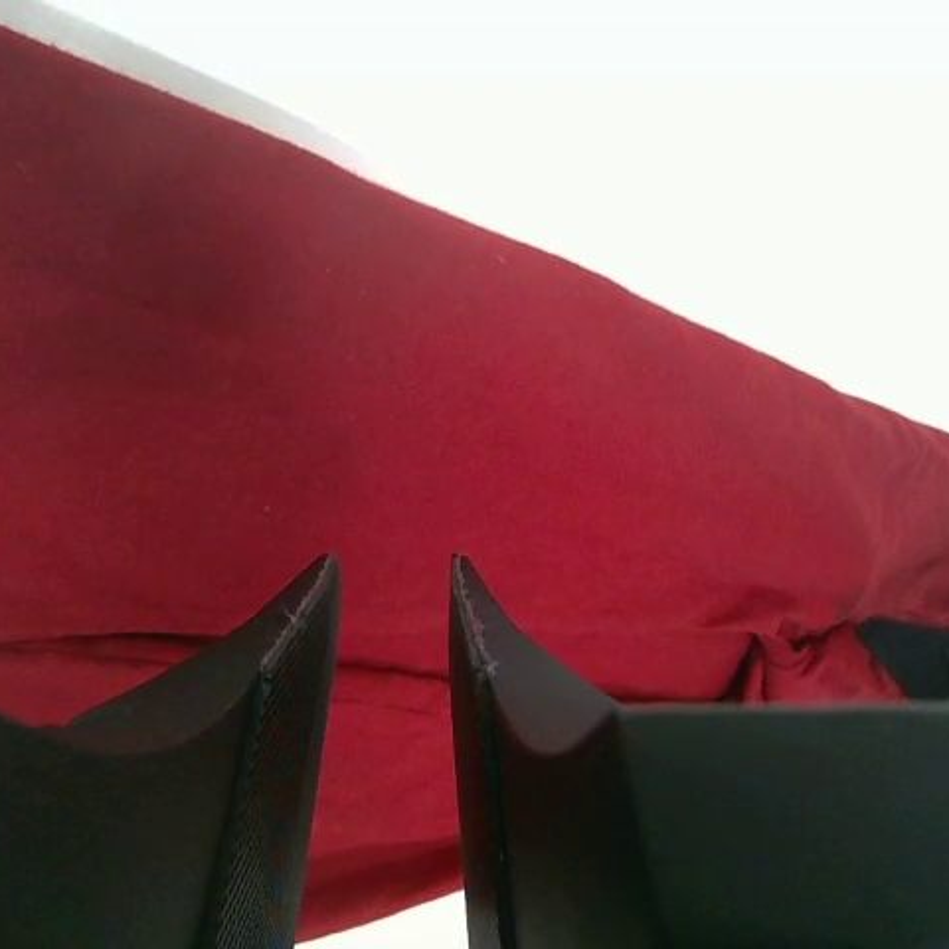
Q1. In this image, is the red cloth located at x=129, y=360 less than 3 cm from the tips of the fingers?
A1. No.

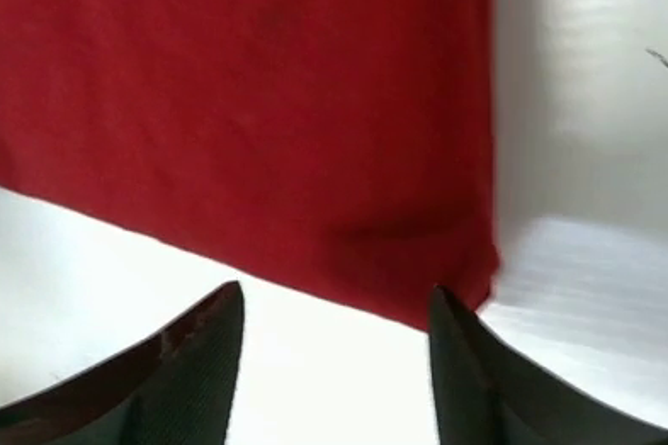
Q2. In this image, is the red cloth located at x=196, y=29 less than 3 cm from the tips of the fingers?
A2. No.

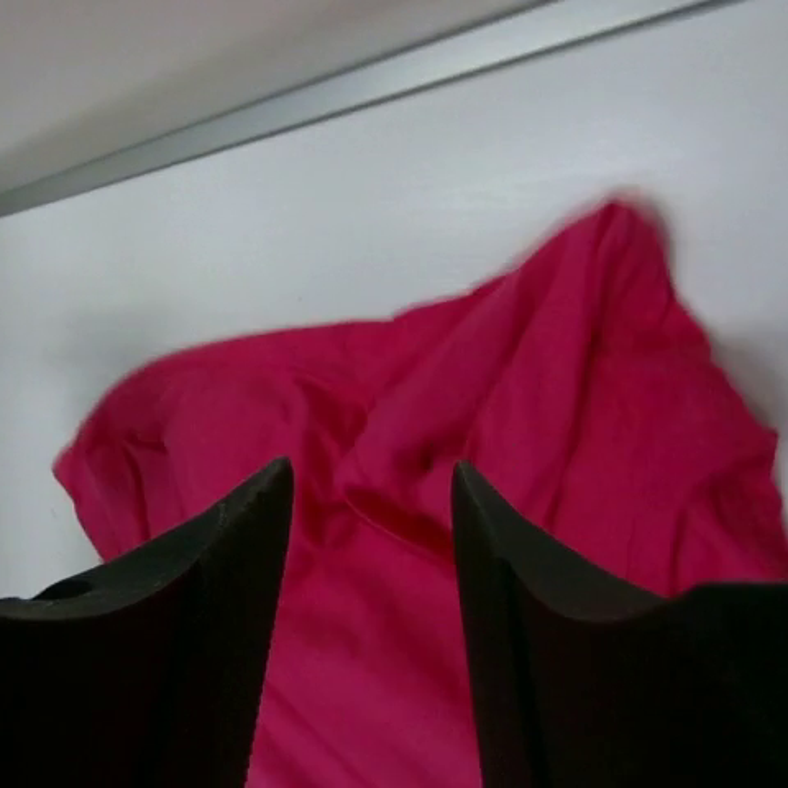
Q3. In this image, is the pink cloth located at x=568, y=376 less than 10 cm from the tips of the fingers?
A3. No.

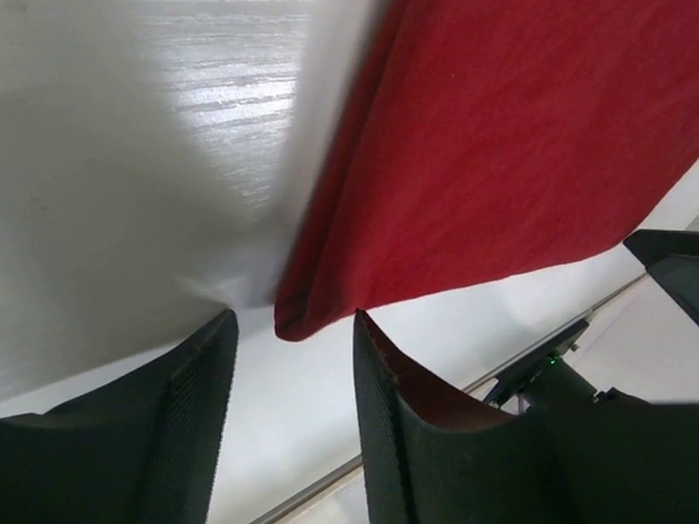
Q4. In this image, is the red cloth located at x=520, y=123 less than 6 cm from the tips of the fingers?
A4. No.

